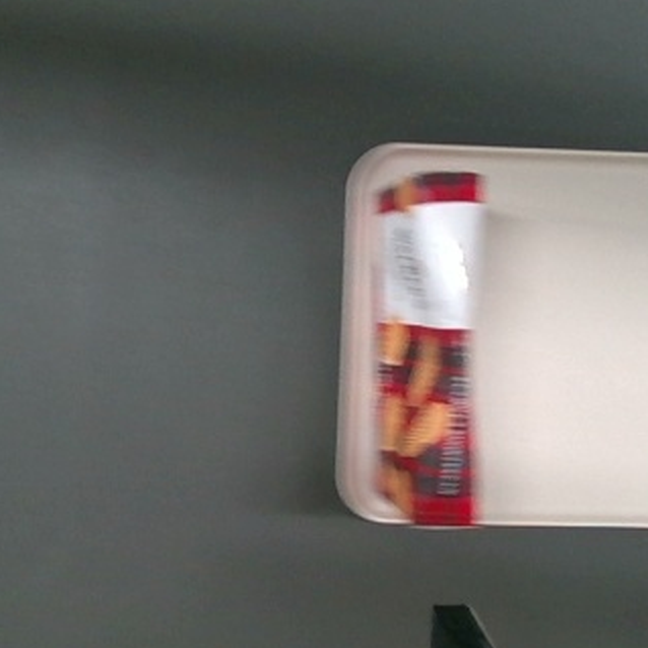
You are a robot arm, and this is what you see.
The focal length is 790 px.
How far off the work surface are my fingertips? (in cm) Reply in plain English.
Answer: The tool tip's height over the work surface is 40.1 cm.
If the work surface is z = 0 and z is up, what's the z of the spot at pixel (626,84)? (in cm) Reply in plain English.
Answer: Measured up from the work surface, the spot at pixel (626,84) is at 0.0 cm.
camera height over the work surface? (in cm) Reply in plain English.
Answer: The camera is 56.0 cm above the work surface.
